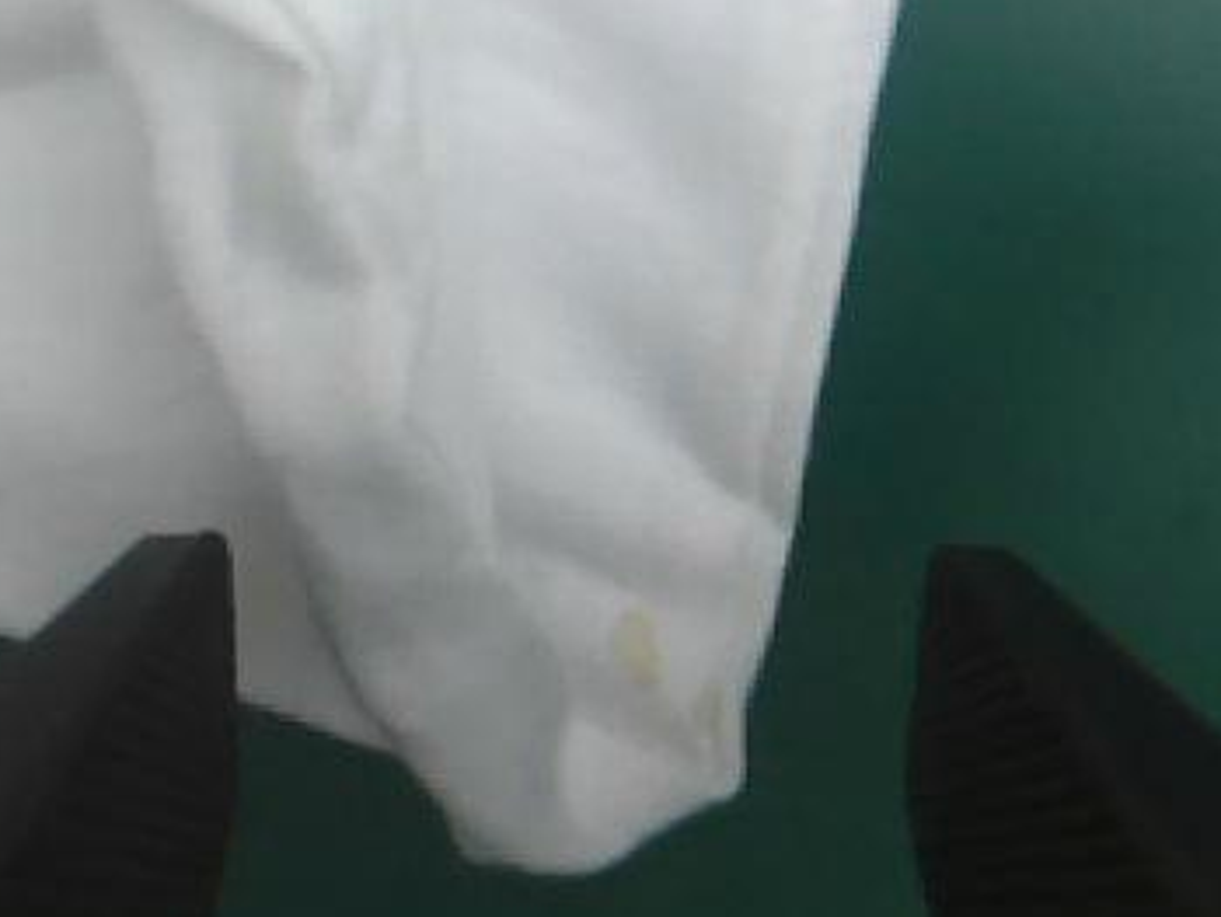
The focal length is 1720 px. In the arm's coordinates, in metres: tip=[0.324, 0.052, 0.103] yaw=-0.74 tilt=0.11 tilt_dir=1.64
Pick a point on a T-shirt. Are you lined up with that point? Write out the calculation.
T-shirt: pixel (559, 716)
Where the gripper would land: (588, 545)
Gap right in the image ≈ -0.002 m
Gap up in the image ≈ -0.013 m
Image right, in the arm's axes = (cos(yaw), sin(yaw)) = (cos(-0.74), sin(-0.74)) = (0.738, -0.674)
Image up, in the arm's axes = (-sin(yaw), cos(yaw)) = (0.674, 0.738)
Move = gap right × image right + gap up × image up = -0.002 × (0.738, -0.674) + (-0.013) × (0.674, 0.738) = (-0.010, -0.008) m
Target = tip + move = (0.324, 0.052) + (-0.010, -0.008) = (0.314, 0.044) m
Distance to move = √((-0.010)² + (-0.008)²) = 0.013 m
Lined up (within 0.02 m)? 0.013 < 0.02, so yes
